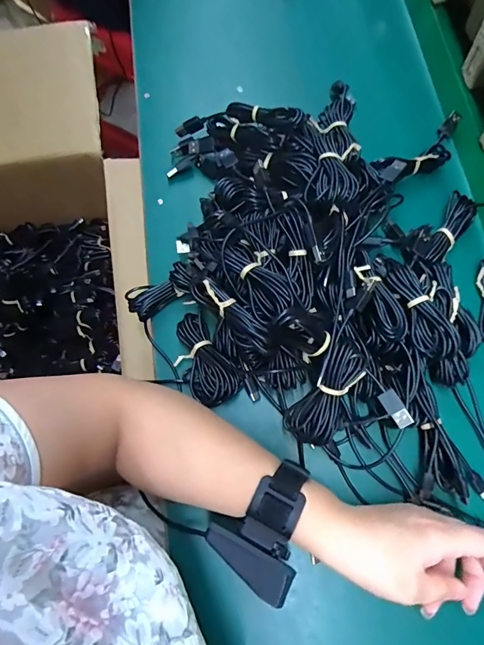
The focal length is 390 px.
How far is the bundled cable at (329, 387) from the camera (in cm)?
32.6
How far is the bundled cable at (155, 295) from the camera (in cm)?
38.4
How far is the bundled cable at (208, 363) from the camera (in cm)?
36.4
